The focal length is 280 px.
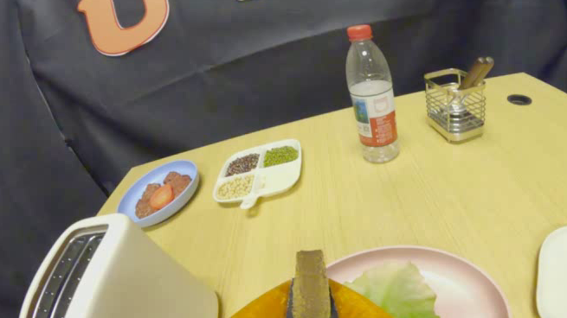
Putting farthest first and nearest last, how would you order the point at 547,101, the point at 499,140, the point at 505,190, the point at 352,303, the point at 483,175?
1. the point at 547,101
2. the point at 499,140
3. the point at 483,175
4. the point at 505,190
5. the point at 352,303

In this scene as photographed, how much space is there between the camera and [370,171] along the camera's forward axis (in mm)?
416

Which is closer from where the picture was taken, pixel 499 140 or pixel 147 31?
pixel 499 140

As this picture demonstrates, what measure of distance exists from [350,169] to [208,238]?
0.831 ft

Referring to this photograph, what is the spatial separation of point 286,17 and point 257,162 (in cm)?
43.6

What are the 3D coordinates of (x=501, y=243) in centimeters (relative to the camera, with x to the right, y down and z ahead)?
(23.1, 10.7, 21.8)

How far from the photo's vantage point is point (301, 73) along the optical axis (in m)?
0.71

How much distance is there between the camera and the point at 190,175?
0.55 metres

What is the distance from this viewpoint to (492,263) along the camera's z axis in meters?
0.20

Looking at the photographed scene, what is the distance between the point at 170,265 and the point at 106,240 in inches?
2.73

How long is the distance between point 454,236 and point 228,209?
0.33 metres

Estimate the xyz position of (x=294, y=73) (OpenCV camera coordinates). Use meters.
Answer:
(0.025, -0.259, 0.708)

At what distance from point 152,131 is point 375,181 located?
683mm

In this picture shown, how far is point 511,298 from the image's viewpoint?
15.8 cm

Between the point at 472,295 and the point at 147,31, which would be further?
the point at 147,31

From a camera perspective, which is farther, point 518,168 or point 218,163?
point 218,163

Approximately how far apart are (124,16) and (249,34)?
0.40m

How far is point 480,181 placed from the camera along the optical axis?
1.026 ft

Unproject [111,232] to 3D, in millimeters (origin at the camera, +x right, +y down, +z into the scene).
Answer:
(-143, 67, 186)

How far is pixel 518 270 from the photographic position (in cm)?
17.8

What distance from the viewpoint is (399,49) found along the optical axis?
65.2 centimetres

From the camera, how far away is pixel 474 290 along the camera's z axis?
17.6 cm

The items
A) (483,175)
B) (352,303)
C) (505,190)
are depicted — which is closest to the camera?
(352,303)
